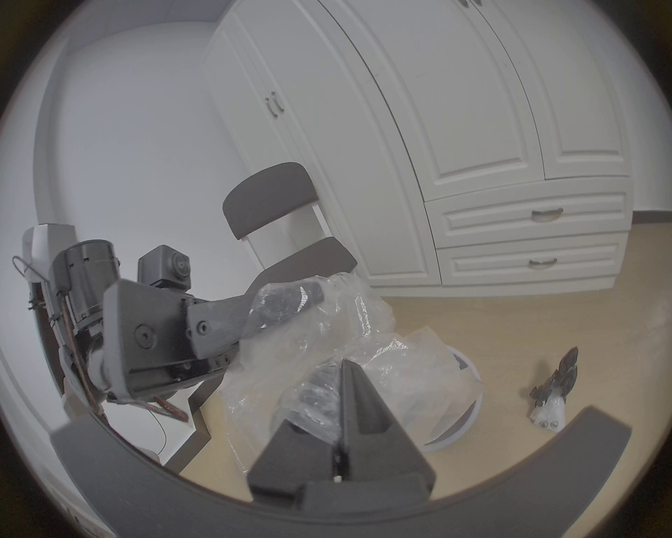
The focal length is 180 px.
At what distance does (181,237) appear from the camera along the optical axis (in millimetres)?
788

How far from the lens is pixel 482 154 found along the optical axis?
0.374 m

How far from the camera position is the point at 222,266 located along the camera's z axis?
0.969 meters

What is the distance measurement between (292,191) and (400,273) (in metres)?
0.581

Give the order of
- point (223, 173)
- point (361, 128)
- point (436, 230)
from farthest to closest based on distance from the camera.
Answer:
point (223, 173), point (436, 230), point (361, 128)

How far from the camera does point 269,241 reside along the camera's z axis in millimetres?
1100

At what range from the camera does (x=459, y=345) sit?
1.742 ft

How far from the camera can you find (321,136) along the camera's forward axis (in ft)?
1.939

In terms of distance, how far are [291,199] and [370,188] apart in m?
0.310

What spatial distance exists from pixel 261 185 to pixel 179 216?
56.1 centimetres

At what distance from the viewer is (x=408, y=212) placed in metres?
0.610

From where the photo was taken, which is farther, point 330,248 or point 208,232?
point 208,232

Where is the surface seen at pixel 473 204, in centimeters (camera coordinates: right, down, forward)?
(43.0, -20.4, 46.7)

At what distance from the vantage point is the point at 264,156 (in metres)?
0.775

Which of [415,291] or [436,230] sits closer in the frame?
[436,230]

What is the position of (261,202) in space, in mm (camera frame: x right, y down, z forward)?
(-298, -267, 670)

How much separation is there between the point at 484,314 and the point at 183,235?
145.8cm

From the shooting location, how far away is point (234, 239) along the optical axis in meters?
1.011

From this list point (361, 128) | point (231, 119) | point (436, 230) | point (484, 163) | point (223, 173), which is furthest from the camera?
point (223, 173)

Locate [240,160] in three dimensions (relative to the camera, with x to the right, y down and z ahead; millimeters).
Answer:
(-570, -651, 909)

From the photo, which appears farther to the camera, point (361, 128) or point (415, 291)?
point (415, 291)

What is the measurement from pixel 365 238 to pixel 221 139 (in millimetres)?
1008

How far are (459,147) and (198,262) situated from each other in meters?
1.254
